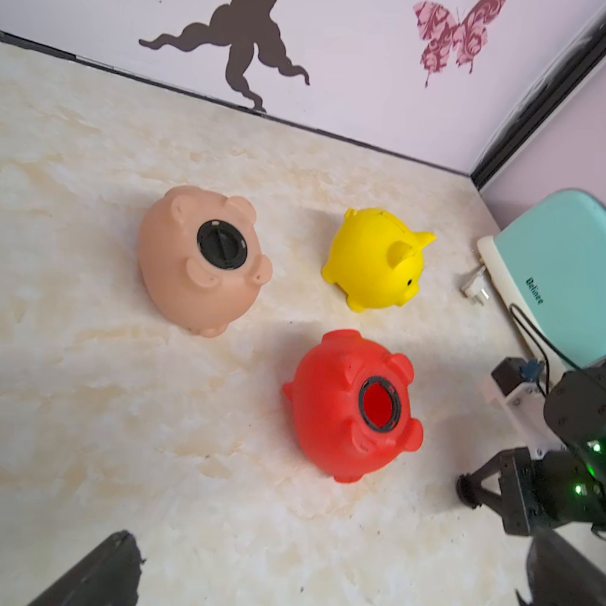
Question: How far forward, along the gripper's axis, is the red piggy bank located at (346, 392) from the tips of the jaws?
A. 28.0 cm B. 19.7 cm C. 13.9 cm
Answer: B

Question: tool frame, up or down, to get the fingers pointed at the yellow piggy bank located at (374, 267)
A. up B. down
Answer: B

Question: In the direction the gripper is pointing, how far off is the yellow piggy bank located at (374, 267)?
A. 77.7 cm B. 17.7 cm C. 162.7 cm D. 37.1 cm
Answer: D

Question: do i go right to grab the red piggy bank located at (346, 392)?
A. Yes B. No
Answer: A

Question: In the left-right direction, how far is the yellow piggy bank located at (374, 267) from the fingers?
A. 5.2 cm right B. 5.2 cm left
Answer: A

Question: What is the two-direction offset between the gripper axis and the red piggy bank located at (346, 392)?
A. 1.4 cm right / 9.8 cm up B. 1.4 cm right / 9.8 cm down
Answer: B

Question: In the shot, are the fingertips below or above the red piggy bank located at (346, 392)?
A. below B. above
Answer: A

